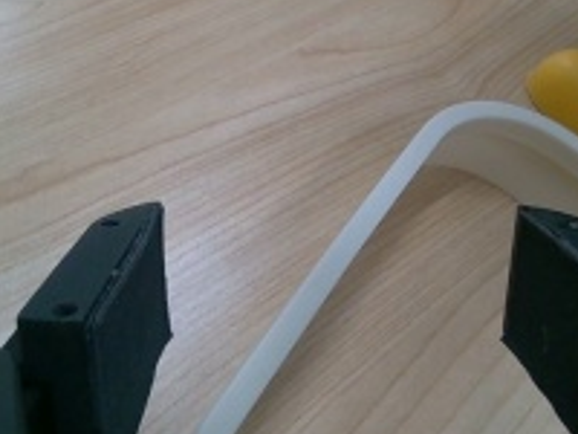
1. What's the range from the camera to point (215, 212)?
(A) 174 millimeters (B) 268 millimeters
(A)
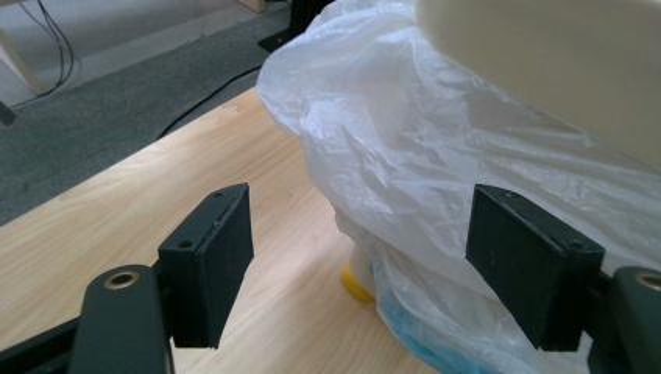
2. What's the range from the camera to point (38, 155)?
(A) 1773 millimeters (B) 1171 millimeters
(B)
